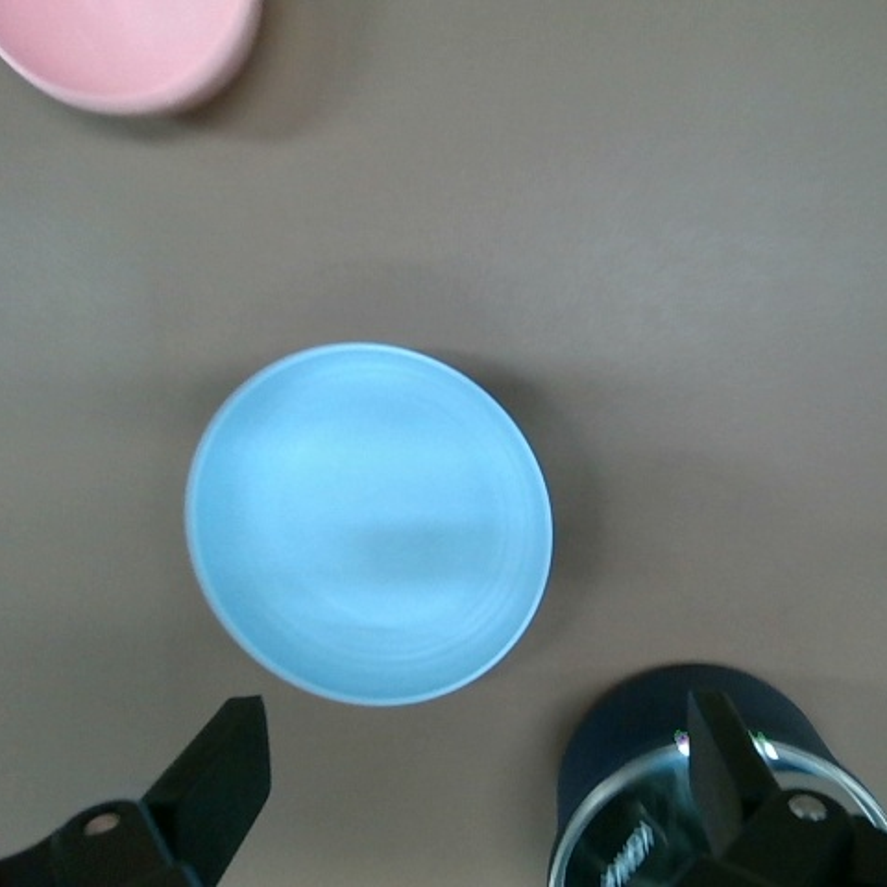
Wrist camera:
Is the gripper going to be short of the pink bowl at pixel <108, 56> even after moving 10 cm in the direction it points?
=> yep
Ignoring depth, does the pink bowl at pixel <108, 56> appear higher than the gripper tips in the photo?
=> yep
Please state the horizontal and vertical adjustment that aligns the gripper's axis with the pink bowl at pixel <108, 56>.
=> 19.8 cm to the left / 23.3 cm up
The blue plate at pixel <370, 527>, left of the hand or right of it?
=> left
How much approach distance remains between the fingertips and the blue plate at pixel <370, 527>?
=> 24.1 cm
